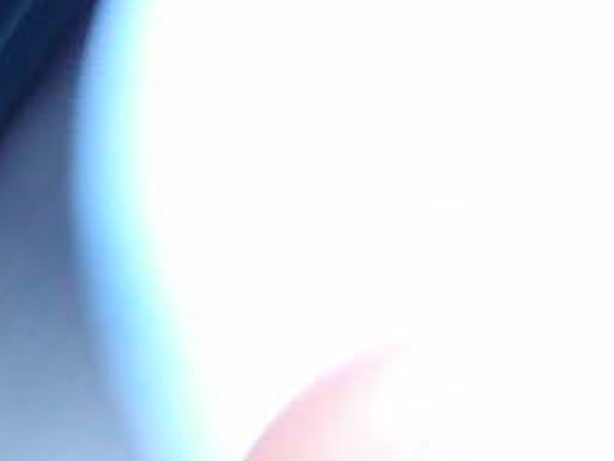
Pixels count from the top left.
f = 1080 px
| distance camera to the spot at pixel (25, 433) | 11 in |
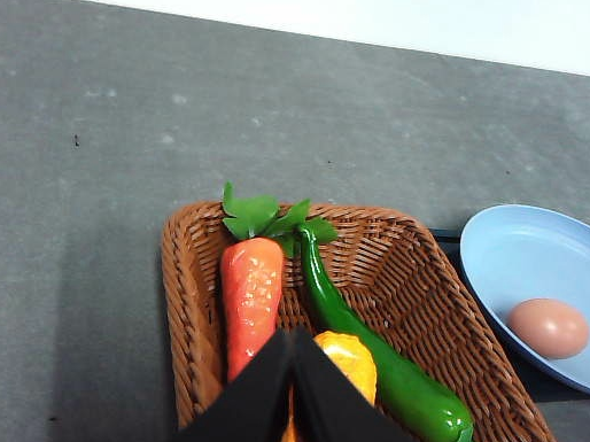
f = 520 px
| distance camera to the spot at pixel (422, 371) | 14 in |
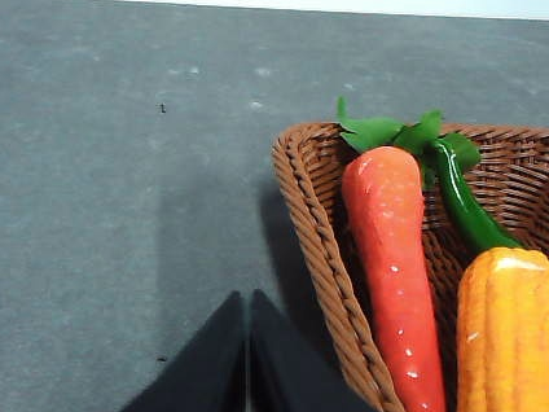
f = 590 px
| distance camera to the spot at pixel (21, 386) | 10 in |
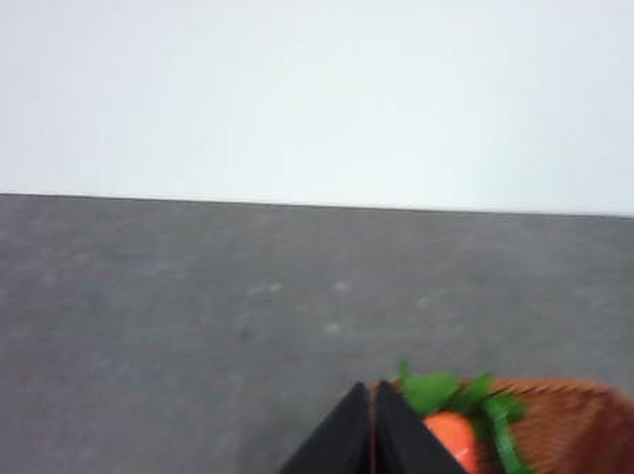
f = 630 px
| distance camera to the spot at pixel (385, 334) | 23 in |
